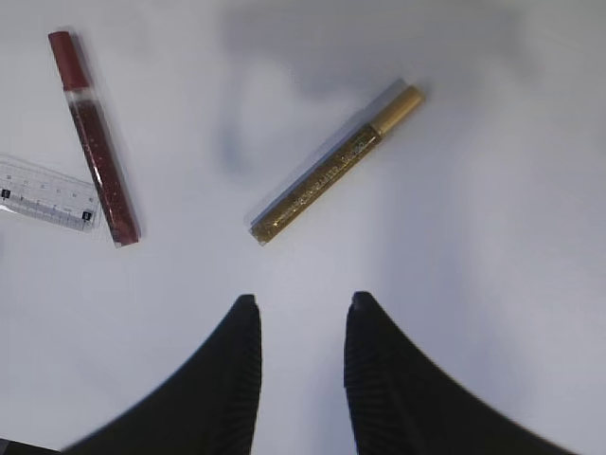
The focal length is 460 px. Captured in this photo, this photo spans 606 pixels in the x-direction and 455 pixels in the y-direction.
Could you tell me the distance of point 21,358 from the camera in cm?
32.6

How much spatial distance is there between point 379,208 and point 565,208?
112mm

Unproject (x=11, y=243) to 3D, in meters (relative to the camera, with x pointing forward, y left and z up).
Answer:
(0.309, 0.193, -0.022)

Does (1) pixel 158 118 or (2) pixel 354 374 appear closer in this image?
(2) pixel 354 374

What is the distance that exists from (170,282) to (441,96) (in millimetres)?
207

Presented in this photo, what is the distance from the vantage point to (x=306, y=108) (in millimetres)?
280

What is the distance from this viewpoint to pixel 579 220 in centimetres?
28.5

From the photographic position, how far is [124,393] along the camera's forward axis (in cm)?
32.8

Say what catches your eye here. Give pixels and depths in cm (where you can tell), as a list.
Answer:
- red glitter glue pen [94, 136]: 28.3 cm
- gold glitter glue pen [336, 164]: 27.6 cm
- clear ruler [48, 194]

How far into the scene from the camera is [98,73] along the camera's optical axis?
28.3cm

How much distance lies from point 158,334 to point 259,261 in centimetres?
8.8

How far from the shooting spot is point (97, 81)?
28.4 cm

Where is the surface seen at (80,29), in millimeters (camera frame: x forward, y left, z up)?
(278, 133, 107)

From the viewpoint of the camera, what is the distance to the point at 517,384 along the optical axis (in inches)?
12.17

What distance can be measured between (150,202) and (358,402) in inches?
9.07

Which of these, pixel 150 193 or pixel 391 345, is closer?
pixel 391 345

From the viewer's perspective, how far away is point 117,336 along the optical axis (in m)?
0.319

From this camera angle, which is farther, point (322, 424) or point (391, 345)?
point (322, 424)
